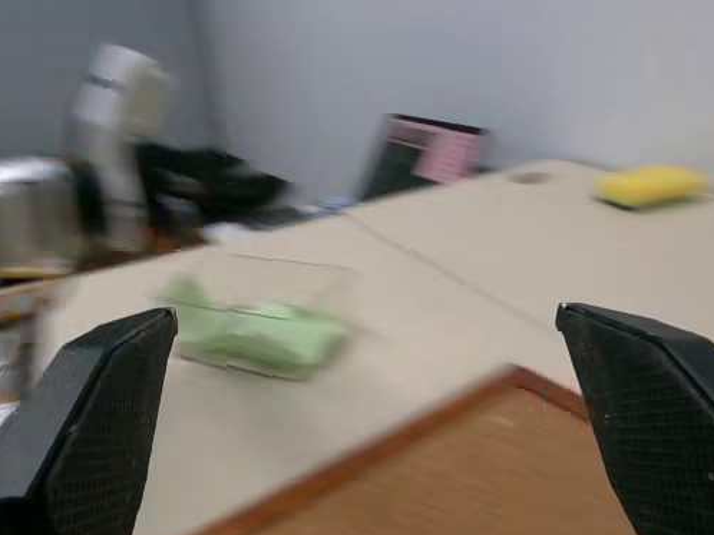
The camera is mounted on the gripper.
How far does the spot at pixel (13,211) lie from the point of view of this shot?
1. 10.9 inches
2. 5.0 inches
1.

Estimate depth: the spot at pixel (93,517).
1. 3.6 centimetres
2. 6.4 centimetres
2.

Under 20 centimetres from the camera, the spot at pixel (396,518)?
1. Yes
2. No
2.

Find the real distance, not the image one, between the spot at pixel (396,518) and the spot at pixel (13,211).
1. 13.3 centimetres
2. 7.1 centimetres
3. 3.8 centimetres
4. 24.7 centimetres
4.

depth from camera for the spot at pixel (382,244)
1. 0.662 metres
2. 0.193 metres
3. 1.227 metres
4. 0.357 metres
1.

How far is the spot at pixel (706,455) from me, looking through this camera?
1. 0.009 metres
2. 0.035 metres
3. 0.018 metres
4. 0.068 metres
4.

